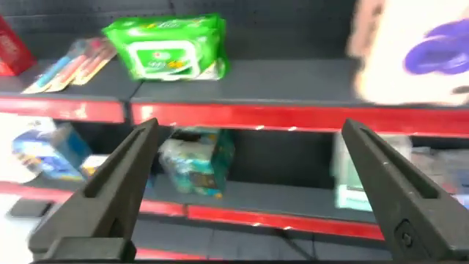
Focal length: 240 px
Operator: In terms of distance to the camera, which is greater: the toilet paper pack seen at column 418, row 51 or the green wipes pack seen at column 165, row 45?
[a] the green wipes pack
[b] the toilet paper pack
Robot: a
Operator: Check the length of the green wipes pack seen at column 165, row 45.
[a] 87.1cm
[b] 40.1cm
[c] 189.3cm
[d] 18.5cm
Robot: d
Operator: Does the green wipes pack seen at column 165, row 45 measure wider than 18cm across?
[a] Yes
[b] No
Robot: b
